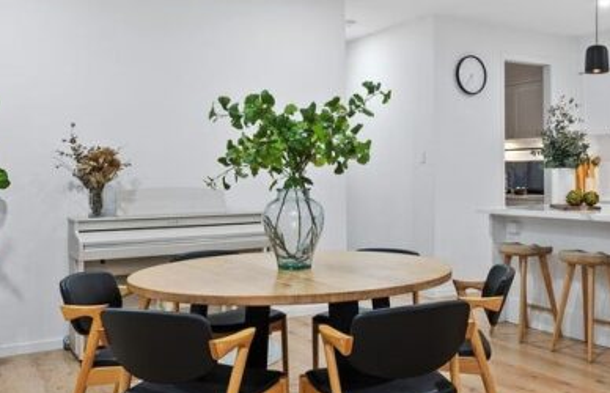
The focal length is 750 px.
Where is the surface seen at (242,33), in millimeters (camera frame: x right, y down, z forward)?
(-471, -1262, 5863)

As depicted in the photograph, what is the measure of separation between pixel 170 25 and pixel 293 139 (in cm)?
281

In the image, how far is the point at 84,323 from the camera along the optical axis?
347 cm

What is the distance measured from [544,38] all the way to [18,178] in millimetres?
5148

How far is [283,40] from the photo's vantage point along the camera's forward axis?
6019 mm

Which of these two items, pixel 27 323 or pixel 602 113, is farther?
pixel 602 113

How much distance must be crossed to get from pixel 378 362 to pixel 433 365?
21cm

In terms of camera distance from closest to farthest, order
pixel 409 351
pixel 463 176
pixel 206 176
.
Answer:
pixel 409 351
pixel 206 176
pixel 463 176

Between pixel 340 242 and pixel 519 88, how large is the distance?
10.7ft

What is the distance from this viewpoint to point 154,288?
2.89 meters

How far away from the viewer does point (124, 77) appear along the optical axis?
546 centimetres

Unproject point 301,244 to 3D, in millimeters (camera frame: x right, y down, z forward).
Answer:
(-10, 202, 3253)

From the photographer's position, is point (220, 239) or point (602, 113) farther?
point (602, 113)

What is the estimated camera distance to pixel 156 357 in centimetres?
249

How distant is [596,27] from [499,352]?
3555 mm

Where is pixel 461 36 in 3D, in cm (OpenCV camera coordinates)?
(149, -153, 696)

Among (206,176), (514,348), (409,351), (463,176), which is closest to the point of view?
(409,351)

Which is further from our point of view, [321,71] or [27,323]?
[321,71]

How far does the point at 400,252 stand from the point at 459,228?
3.03 meters

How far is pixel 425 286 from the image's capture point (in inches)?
111

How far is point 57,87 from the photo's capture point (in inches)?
207

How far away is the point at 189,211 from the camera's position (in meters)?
5.56

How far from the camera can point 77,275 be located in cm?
348
